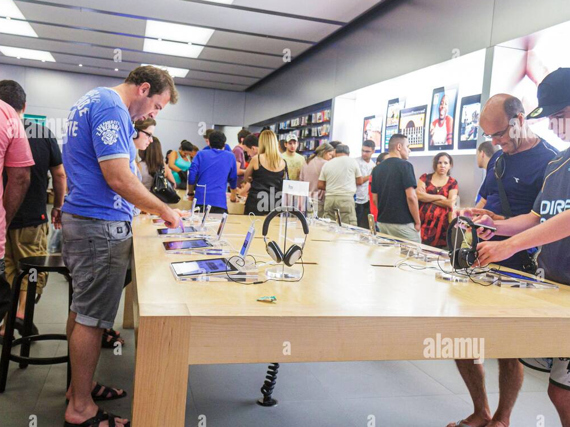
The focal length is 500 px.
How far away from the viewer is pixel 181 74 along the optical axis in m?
12.1

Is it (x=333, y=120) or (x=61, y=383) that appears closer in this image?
(x=61, y=383)

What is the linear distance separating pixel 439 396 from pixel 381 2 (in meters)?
5.29

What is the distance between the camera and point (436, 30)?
17.9 feet

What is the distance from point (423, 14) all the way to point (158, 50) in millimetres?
5770

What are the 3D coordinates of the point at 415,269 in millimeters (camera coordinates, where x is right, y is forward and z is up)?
(527, 2017, -227)

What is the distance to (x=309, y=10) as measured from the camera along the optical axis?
6.82 metres

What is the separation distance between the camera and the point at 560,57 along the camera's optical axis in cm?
412

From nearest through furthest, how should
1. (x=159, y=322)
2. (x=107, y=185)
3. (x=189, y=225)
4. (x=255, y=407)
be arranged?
1. (x=159, y=322)
2. (x=107, y=185)
3. (x=255, y=407)
4. (x=189, y=225)

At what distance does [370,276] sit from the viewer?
1.79 meters

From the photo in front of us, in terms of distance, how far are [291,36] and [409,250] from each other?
656 cm

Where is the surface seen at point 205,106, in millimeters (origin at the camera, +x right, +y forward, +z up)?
(-2220, 14149, 2994)

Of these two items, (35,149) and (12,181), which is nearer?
(12,181)

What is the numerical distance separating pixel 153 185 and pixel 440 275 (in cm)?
278

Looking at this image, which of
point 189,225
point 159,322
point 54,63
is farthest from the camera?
point 54,63

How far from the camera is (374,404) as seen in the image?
2.63 meters

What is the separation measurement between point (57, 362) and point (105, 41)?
8252mm

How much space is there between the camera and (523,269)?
2.30m

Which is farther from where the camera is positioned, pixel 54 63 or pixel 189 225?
pixel 54 63

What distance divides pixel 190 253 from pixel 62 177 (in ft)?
5.55

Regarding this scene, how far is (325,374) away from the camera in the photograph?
9.95 feet

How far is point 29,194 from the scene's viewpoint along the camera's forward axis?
315 cm

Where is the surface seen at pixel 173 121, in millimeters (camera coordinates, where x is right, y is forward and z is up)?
(-3073, 14006, 2529)
